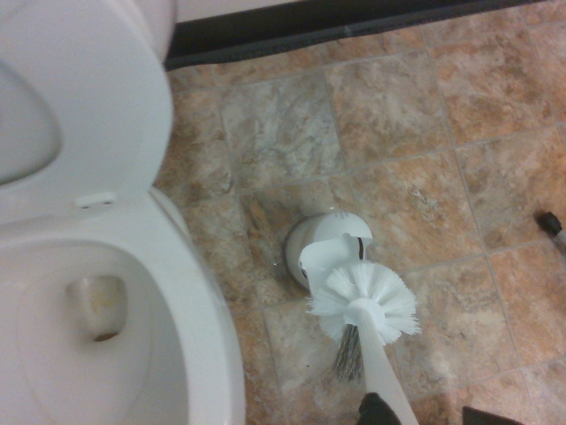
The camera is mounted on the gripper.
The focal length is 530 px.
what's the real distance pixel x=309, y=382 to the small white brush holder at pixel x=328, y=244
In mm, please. Roughly 240 mm
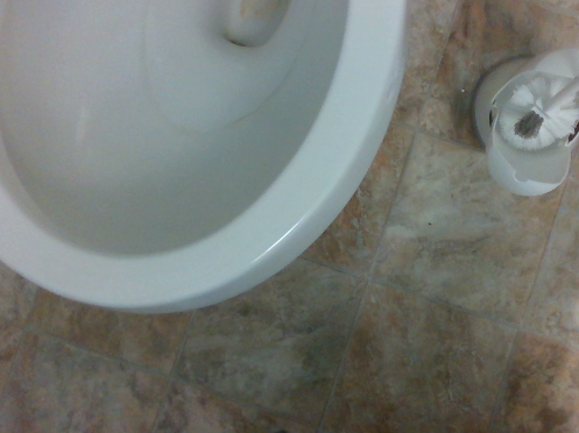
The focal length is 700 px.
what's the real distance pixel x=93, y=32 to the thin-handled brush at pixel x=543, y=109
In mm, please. Roughly 455 mm
